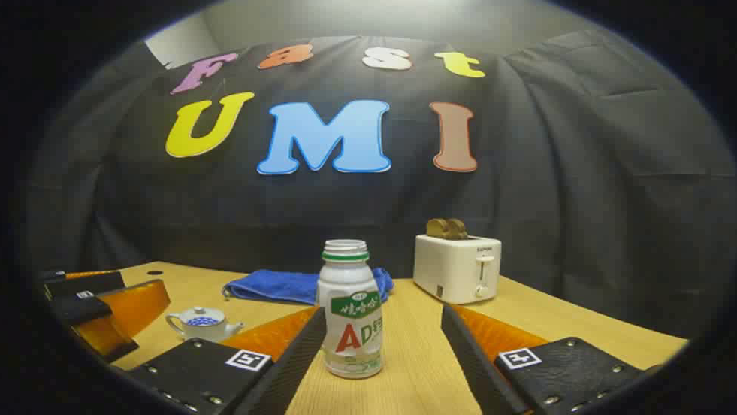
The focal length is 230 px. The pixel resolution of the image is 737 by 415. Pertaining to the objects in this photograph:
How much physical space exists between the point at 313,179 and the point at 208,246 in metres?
0.438

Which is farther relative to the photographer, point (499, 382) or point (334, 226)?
point (334, 226)

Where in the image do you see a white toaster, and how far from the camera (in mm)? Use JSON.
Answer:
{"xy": [458, 268], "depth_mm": 395}

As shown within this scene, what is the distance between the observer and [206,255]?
596 millimetres

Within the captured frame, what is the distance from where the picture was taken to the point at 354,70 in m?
0.626

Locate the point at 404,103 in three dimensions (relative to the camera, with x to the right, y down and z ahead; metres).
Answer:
(0.110, -0.375, 0.632)

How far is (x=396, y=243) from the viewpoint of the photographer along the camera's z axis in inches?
24.53

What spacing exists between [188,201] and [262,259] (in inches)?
14.67

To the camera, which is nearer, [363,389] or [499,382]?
[499,382]

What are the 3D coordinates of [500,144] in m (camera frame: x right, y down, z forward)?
(0.455, -0.265, 0.659)

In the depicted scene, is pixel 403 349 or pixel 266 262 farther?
pixel 266 262

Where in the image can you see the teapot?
(203, 323)

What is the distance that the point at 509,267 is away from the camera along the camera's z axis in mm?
638

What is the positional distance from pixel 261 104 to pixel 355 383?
82.1 centimetres

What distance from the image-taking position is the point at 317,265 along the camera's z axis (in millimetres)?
609

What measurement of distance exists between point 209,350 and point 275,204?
0.588 meters

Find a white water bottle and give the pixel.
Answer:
[353, 314]

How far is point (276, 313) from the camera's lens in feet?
1.111

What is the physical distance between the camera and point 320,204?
0.611 meters

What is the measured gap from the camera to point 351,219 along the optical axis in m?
0.616
